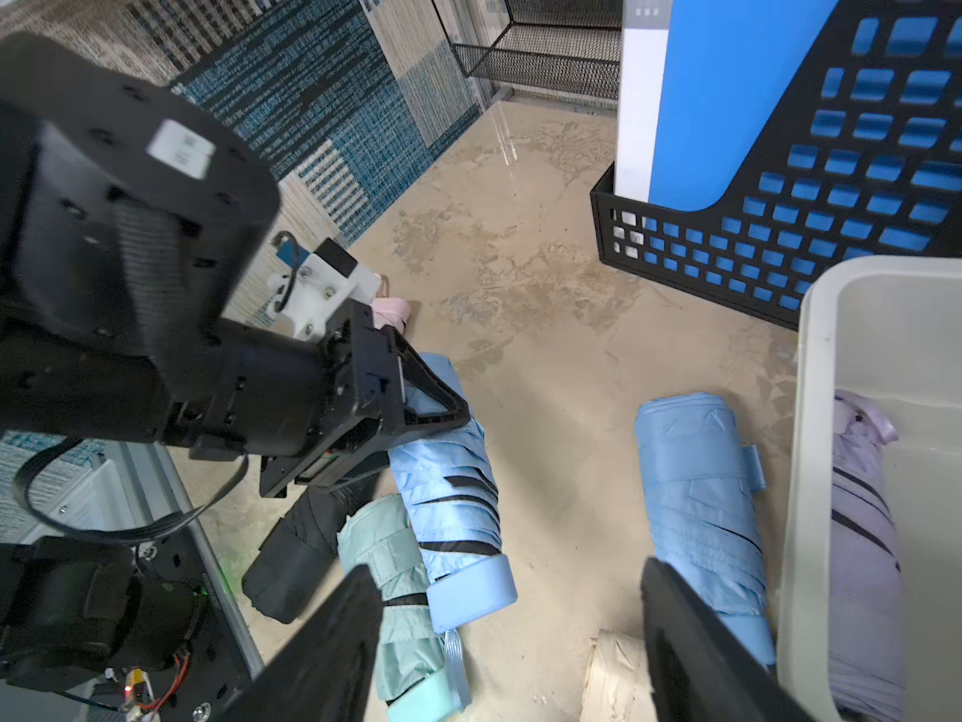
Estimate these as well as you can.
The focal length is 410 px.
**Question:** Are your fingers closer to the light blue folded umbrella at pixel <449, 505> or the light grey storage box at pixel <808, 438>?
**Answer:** light blue folded umbrella

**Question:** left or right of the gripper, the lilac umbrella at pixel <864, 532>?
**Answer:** right

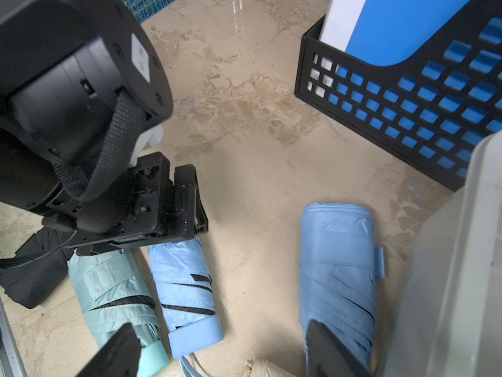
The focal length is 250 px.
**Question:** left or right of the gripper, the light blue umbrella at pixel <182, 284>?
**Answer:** left

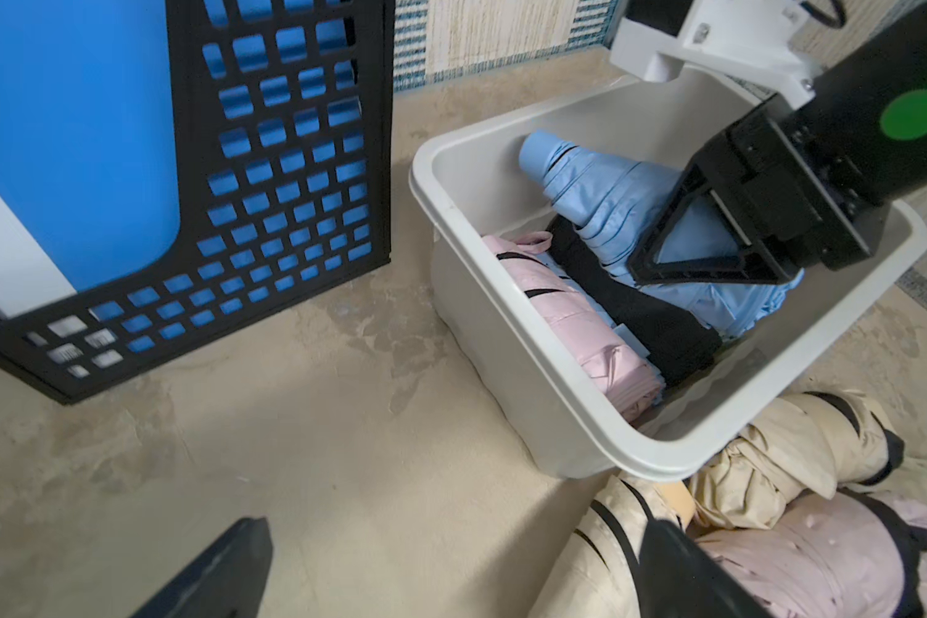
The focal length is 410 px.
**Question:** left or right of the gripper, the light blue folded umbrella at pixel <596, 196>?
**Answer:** right

